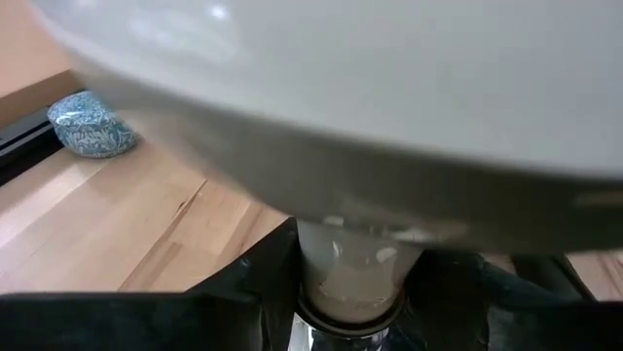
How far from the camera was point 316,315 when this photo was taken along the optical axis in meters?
0.087

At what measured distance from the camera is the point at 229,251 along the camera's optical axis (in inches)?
7.59

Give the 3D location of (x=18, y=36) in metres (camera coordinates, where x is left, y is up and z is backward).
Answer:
(0.342, 0.165, -0.362)

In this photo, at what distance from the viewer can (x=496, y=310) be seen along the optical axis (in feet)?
0.175

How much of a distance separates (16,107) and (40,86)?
33mm

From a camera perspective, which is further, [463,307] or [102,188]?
[102,188]

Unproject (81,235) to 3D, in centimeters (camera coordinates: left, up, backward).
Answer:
(14.4, -3.5, -19.3)

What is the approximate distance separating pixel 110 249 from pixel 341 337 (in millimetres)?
164

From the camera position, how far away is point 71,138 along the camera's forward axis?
8.83 inches

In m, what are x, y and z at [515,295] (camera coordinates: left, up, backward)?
(-0.037, -0.021, -0.057)

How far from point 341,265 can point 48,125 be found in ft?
1.039

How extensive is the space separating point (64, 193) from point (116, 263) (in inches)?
3.15

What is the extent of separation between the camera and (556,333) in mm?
41

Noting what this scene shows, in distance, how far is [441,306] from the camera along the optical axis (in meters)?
0.073

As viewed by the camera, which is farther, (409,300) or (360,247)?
(409,300)

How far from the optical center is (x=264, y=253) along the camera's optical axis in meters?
0.077

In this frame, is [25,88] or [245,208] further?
[25,88]

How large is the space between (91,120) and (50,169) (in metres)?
0.053

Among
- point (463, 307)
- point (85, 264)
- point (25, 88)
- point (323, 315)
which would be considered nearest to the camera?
point (463, 307)

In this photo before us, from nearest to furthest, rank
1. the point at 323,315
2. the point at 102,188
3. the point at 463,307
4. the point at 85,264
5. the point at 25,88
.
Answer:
the point at 463,307 → the point at 323,315 → the point at 85,264 → the point at 102,188 → the point at 25,88

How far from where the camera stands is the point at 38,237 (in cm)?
18.9

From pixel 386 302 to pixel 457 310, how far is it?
0.82 inches

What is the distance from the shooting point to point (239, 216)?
21.3 cm
